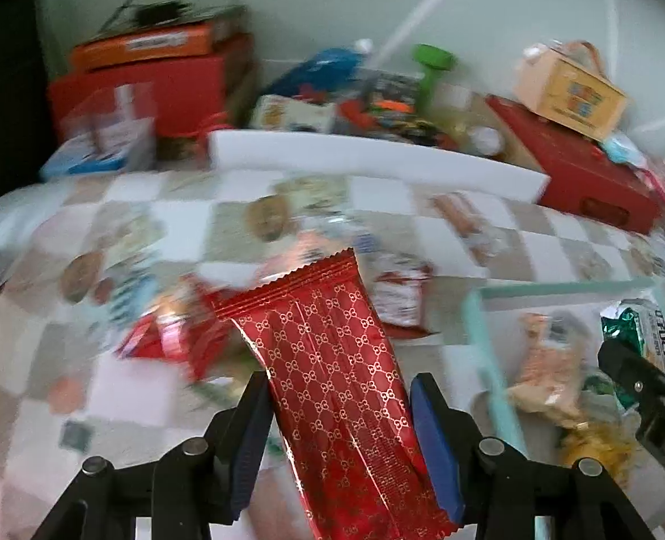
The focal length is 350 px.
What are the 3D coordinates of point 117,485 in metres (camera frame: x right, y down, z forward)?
(-0.053, 0.052, 0.061)

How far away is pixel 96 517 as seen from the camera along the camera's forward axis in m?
0.05

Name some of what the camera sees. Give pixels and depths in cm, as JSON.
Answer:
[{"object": "mint tray", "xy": [488, 356], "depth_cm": 20.9}, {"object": "red snack bar", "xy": [334, 402], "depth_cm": 10.9}]

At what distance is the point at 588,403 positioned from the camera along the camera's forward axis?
0.606 feet

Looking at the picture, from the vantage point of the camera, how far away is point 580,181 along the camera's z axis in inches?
16.73

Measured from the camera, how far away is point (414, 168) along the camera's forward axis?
36.7 centimetres

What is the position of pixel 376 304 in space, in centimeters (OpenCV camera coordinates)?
(2.9, 2.3, 22.9)

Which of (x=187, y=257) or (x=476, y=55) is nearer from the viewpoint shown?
(x=187, y=257)

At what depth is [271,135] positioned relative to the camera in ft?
1.11

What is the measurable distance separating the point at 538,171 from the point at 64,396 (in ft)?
1.79

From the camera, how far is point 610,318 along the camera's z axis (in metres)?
0.14

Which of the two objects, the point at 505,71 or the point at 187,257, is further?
the point at 505,71

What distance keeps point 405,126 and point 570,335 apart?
388 millimetres

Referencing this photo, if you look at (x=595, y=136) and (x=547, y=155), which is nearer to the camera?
(x=547, y=155)

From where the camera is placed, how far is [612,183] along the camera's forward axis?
1.404 ft

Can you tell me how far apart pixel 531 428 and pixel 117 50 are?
624 mm

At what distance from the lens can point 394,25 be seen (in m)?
0.49

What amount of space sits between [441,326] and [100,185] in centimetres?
35.1
